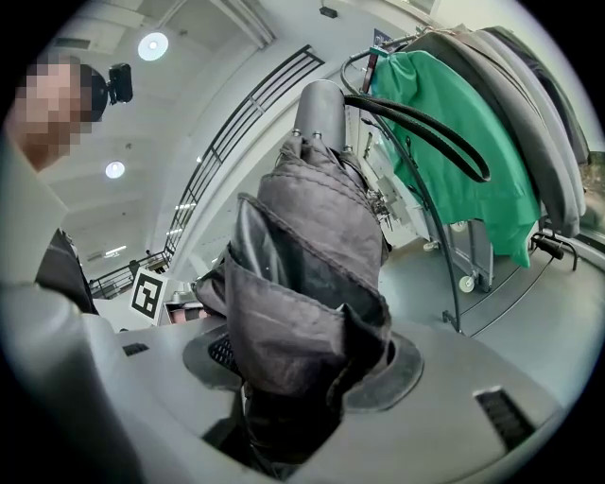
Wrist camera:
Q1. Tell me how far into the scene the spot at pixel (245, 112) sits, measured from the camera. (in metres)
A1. It's 1.995m away.

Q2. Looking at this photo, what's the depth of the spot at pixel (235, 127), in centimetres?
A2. The depth is 214.1cm.

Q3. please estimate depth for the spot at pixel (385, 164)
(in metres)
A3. Around 1.955m.

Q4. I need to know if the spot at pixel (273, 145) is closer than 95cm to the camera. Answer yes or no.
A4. No

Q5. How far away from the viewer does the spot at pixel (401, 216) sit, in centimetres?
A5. 211.1cm or so.

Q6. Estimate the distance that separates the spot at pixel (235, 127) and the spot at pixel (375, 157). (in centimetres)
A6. It's about 261.5cm.

